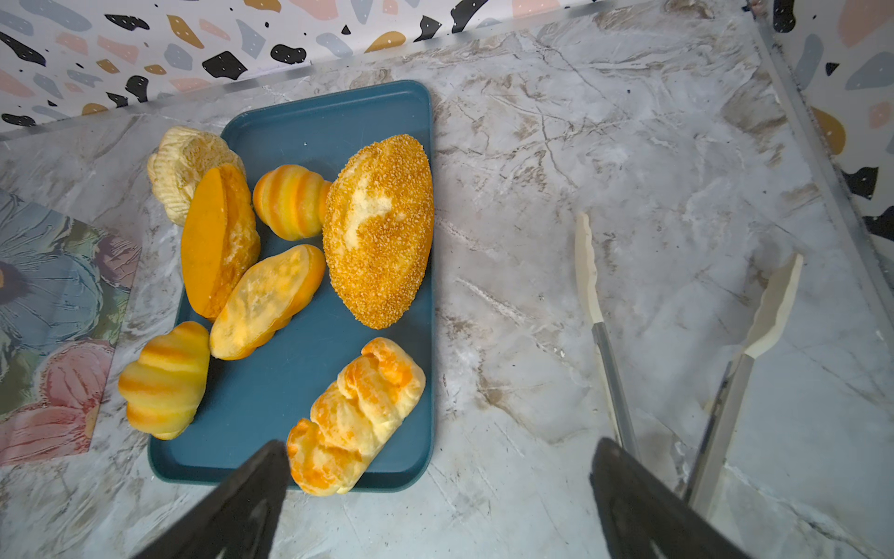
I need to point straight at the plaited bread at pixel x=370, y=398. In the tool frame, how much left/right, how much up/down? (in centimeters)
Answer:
The gripper should go 4.6 cm left and 8.1 cm down.
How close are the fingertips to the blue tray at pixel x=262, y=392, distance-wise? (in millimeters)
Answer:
It's 255 mm.
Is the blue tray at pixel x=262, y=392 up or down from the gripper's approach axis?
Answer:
For pointing at the blue tray at pixel x=262, y=392, the required vertical shift in the gripper's frame is down.
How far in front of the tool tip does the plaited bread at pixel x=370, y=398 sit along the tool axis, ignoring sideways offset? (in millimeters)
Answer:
97 mm.
